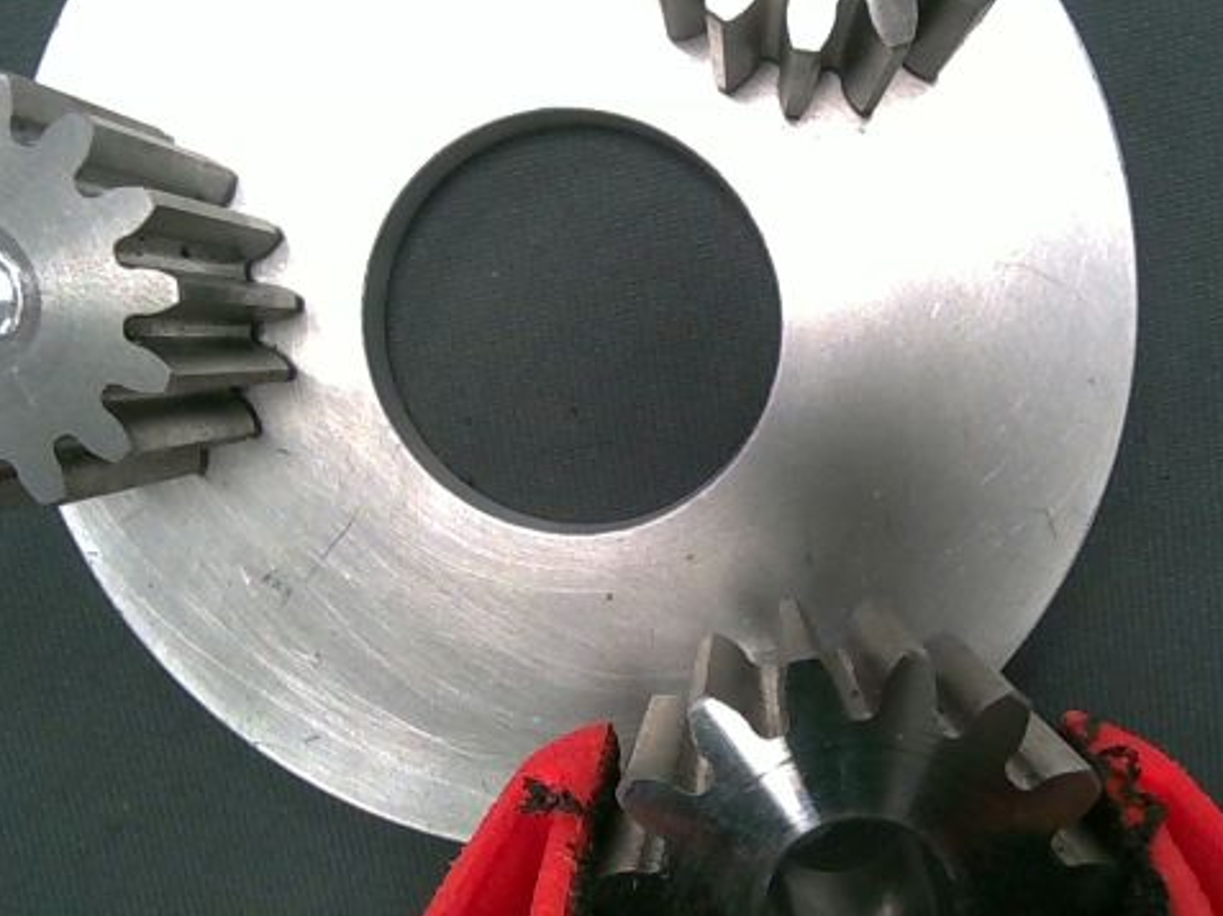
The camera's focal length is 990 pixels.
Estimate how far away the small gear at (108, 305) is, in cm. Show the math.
Real size: about 3.7 cm
Endpoints: (108, 114), (108, 491)
Size in pixels = 491 - 114 = 377 px
Depth = focal length * real size / size in pixels = 990 * 3.7 / 377 = 9.7 cm
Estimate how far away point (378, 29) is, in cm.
11.3
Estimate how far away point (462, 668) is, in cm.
12.5
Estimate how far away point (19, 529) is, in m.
0.129
